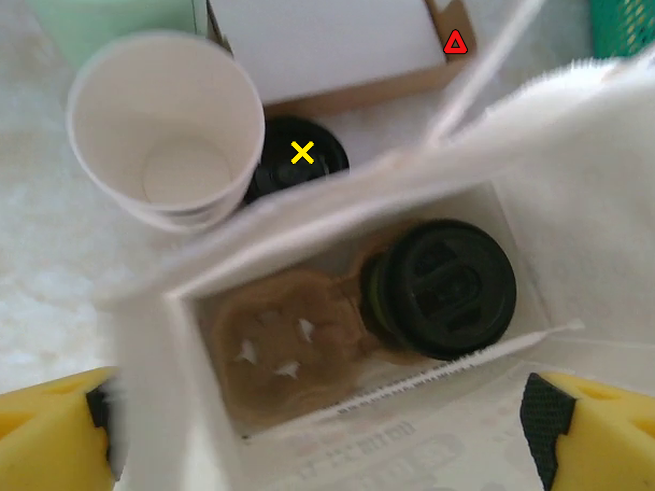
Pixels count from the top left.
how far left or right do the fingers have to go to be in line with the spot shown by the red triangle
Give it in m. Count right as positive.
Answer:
0.116
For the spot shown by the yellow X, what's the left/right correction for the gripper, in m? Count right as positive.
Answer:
-0.023
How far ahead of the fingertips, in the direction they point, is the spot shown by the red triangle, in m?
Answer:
0.363
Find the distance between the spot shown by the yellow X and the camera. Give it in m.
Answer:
0.352
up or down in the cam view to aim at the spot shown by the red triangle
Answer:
up
